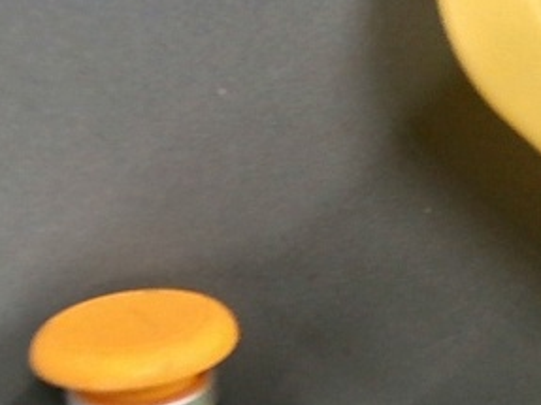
Estimate the physical length of the orange-yellow-capped button near 138,347 from the picture. In cm, please. Round it. -> Around 4 cm.
Find the distance between the orange-yellow-capped button near 138,347 and the camera. In cm, please. Round it. -> Around 13 cm.
